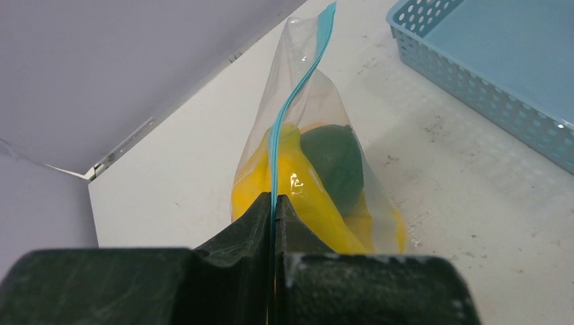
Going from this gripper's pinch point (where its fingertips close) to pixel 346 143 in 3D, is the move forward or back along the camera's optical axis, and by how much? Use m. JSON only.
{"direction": "forward", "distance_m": 0.054}

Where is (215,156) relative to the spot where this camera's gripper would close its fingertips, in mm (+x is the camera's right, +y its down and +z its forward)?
(-118, -35, 367)

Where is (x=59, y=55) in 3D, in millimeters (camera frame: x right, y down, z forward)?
(-359, -177, 460)

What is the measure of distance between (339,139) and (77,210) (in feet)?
2.039

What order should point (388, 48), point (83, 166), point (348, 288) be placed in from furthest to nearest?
point (83, 166)
point (388, 48)
point (348, 288)

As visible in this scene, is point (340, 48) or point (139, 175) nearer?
point (340, 48)

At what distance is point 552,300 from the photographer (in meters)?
0.279

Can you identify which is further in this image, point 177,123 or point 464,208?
point 177,123

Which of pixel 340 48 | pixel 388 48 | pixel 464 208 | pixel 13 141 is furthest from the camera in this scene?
pixel 13 141

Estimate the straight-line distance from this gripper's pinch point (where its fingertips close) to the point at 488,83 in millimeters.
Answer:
277

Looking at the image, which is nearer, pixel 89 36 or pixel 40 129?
pixel 89 36

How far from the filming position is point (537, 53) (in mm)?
354

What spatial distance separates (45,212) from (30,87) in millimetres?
225

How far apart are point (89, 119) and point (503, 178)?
686 millimetres

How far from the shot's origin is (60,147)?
58.6 cm

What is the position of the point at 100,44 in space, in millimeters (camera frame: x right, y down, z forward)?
(-304, -200, 477)

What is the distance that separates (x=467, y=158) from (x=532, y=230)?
0.098 metres

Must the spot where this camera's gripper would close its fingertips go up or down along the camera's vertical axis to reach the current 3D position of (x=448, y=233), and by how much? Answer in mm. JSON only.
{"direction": "down", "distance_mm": 60}

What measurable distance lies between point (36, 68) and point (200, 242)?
37.8 centimetres

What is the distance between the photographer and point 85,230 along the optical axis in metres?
0.581

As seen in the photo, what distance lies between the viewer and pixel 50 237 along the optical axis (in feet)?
1.684

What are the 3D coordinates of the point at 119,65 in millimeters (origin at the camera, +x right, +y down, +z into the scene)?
(-297, -180, 519)

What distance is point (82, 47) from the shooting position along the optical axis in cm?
46.8

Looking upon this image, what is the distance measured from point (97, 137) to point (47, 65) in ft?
0.588

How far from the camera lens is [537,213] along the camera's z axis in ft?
1.002

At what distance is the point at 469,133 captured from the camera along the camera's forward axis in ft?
1.175

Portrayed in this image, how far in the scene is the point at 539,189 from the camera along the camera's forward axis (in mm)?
311
